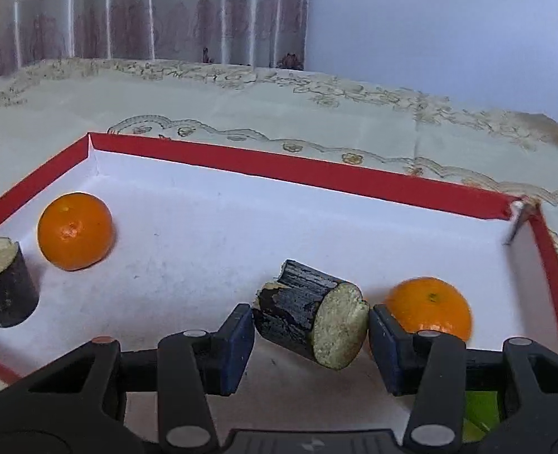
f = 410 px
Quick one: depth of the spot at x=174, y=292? Its depth is about 0.204 m.
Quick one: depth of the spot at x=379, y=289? Its depth is about 0.211 m.
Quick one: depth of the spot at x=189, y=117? Its depth is about 0.398 m.
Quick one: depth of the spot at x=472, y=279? Its depth is about 0.216 m.
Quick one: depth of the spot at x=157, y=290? Its depth is about 0.204 m.
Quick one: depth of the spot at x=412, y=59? Its depth is about 0.991 m.
